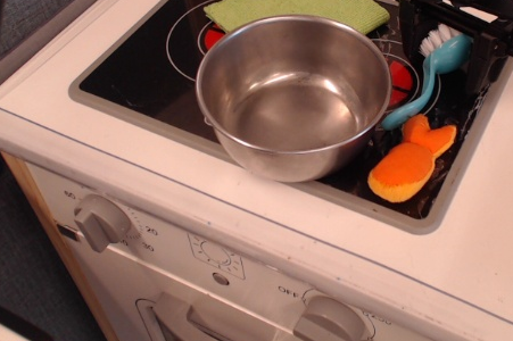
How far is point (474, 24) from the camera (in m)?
0.45
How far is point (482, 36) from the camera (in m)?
0.44
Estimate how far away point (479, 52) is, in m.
0.44
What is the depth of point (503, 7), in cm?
43.3
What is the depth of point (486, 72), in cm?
44.9
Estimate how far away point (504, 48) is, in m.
0.44
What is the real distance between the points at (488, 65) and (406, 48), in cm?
7.1
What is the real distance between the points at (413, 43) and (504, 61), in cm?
6.6
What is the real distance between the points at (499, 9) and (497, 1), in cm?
1.0
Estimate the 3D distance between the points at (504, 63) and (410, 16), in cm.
7.1
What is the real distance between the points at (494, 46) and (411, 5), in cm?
6.8
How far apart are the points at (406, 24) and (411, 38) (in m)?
0.01
